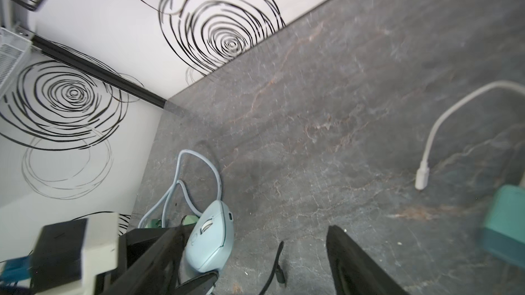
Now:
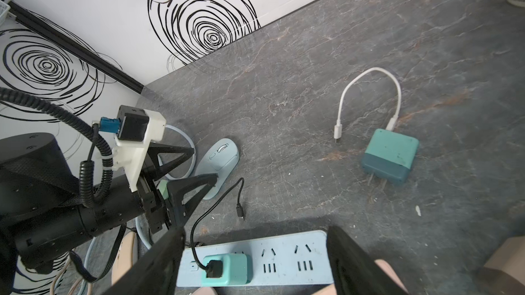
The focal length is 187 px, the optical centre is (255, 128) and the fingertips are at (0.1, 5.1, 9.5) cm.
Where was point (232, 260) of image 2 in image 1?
out of view
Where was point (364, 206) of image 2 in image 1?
out of view
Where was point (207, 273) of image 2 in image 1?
out of view
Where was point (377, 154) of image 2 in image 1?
[513, 235]
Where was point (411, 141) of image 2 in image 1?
out of view
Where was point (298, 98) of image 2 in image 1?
[347, 119]
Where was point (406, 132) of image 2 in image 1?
out of view
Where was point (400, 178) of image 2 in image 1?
out of view
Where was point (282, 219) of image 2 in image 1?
out of view
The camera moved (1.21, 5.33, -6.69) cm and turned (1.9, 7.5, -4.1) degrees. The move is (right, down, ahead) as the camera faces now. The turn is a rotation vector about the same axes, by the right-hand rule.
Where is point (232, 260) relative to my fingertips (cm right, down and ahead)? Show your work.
In image 1: out of view, so can't triangulate
Depth by eye ~ 19.9 cm
Right of the camera ~ -2.4 cm
Down from the camera ~ 13.1 cm
Offset = (right, down, depth) - fingertips = (-2.4, 13.1, 19.9) - (0.1, 5.1, 9.5) = (-2.5, 8.0, 10.4) cm
Between the fingers? no
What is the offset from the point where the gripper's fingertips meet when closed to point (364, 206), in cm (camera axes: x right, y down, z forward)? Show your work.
In image 1: out of view, so can't triangulate
Depth by eye ~ 21.3 cm
Right of the camera ~ 12.5 cm
Down from the camera ~ 8.3 cm
Offset = (right, down, depth) - fingertips = (12.5, 8.3, 21.3) - (0.1, 5.1, 9.5) = (12.4, 3.2, 11.8) cm
Between the fingers? no
